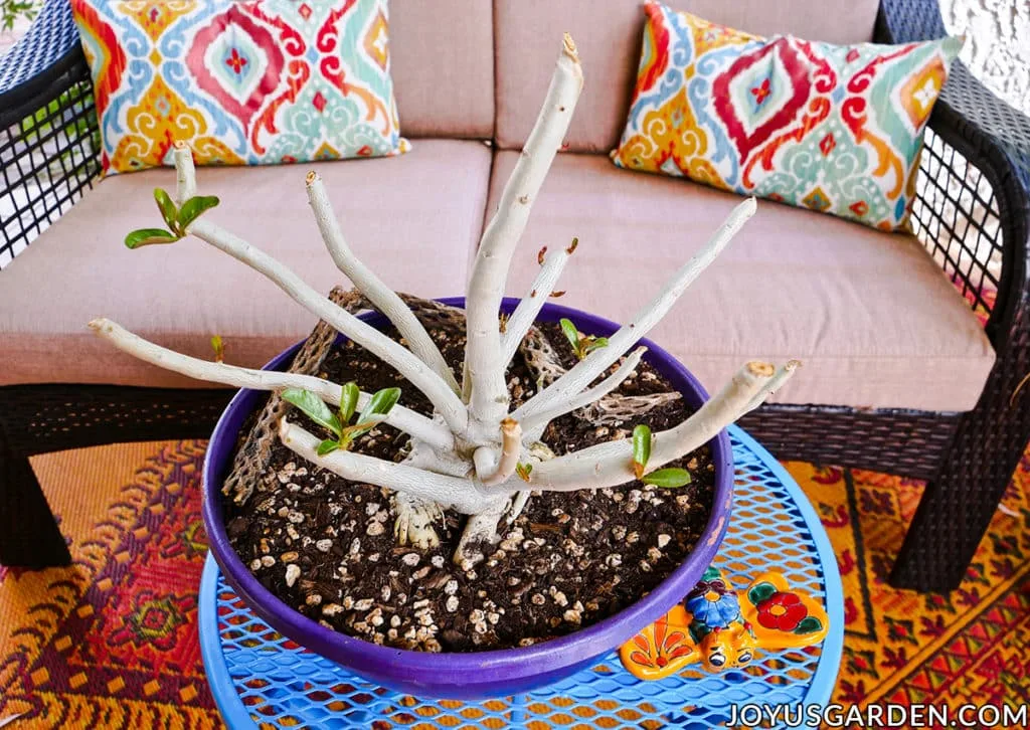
Estimate the camera's range to the purple ceramic pot. Use a full sentence. In camera coordinates, the purple ceramic pot has a depth of 26.9 inches.
Kindly provide the distance between the purple ceramic pot near x=472, y=664 and the beige seat cushion near x=759, y=288. Use a full sentence. The beige seat cushion near x=759, y=288 lies at a distance from the purple ceramic pot near x=472, y=664 of about 27.9 inches.
Is the beige seat cushion near x=759, y=288 more distant from the camera than 100 inches? no
Judge whether the adenium desert rose plant near x=476, y=405 lies more than 37 inches away from the camera. no
Estimate how far the adenium desert rose plant near x=476, y=405 lies from the potted plant near x=467, y=459 in the physical scene. Use a full sentence. The straight-line distance between the potted plant near x=467, y=459 and the adenium desert rose plant near x=476, y=405 is 2.0 inches.
